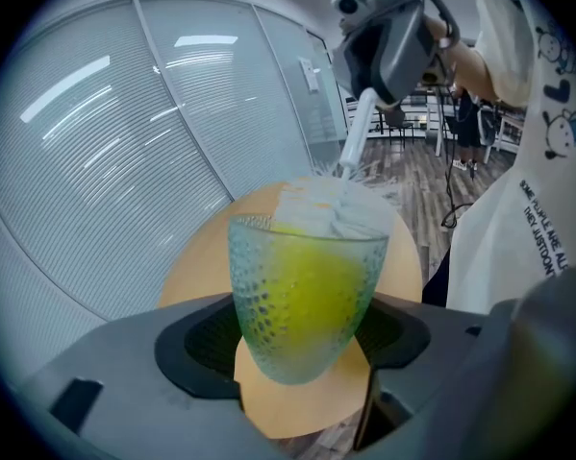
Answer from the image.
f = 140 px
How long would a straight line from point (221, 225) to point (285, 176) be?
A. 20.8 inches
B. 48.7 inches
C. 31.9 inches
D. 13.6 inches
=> C
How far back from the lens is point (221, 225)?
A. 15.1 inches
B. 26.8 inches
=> B
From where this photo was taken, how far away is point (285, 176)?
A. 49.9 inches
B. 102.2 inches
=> A
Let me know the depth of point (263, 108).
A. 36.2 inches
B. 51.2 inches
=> A
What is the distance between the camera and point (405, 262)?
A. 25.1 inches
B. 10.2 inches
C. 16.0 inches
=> B
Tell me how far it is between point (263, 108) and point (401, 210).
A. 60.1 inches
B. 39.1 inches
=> A
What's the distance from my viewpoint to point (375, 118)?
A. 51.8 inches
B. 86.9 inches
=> B
